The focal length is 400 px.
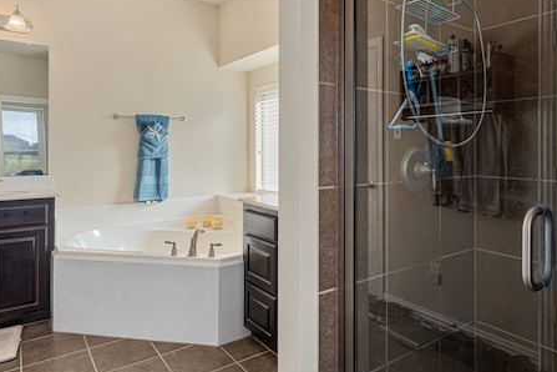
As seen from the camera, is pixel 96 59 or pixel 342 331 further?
pixel 96 59

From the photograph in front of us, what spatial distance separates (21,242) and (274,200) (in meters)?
1.81

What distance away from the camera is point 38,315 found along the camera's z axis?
2980 millimetres

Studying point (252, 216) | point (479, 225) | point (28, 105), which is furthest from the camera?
point (28, 105)

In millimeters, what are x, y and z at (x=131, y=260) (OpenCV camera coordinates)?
(-979, 488, 2748)

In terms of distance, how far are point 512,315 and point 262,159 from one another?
3034 mm

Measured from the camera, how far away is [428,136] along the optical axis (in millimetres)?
1526

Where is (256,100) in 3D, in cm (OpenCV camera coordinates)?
(-24, -91, 420)

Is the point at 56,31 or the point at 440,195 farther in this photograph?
the point at 56,31

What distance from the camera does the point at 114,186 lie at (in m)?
3.66

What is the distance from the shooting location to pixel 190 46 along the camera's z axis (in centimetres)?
389

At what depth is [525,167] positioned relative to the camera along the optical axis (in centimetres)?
131

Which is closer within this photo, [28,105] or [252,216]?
[252,216]

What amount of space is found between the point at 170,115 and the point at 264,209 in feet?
6.26

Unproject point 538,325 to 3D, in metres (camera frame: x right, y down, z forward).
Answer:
(0.85, 0.45, 1.30)

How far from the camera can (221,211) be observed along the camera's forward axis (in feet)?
13.4

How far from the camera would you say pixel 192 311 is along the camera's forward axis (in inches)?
106

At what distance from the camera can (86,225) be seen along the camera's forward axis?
3.51m

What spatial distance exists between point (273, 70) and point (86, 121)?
1.76 metres

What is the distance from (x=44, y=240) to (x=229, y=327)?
58.3 inches

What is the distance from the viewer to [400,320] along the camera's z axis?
1.61 metres

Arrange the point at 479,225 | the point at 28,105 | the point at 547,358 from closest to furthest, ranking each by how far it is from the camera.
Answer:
the point at 547,358 → the point at 479,225 → the point at 28,105

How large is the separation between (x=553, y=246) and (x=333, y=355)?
88cm
